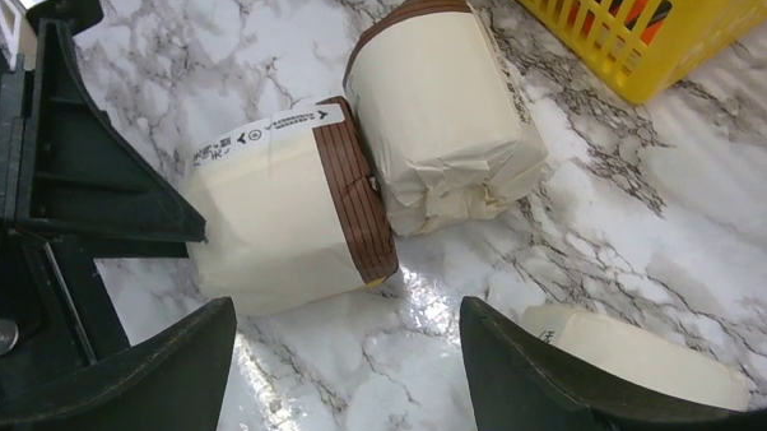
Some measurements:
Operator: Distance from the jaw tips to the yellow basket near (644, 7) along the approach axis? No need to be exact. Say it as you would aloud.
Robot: Two hundred thirty millimetres
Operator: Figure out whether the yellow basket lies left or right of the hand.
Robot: Right
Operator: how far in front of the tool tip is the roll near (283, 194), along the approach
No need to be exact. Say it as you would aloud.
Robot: One hundred twenty-two millimetres
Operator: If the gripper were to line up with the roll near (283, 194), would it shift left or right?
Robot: Left
